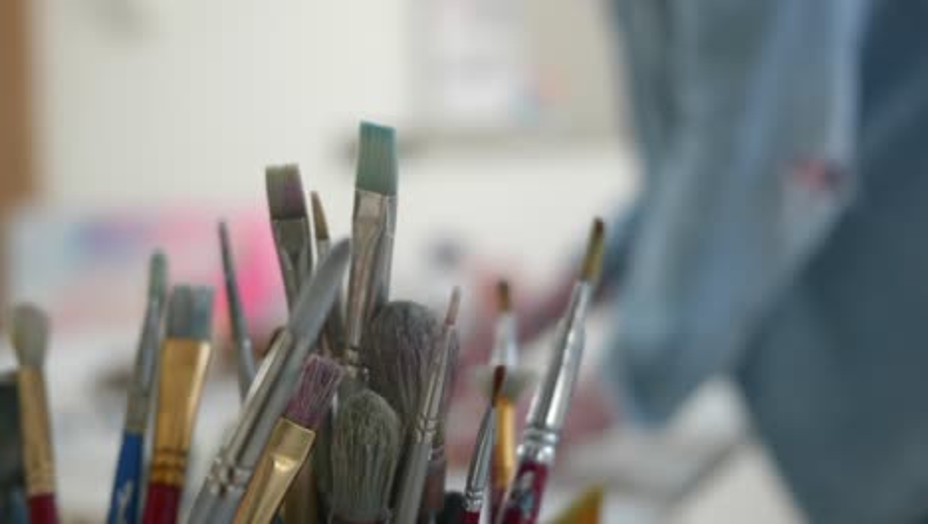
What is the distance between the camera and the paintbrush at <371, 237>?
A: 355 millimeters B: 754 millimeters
A: 355 millimeters

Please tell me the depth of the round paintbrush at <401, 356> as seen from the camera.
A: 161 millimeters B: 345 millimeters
B: 345 millimeters

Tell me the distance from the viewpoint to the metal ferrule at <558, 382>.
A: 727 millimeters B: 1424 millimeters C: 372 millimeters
C: 372 millimeters

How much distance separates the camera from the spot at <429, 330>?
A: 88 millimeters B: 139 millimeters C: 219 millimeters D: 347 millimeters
D: 347 millimeters

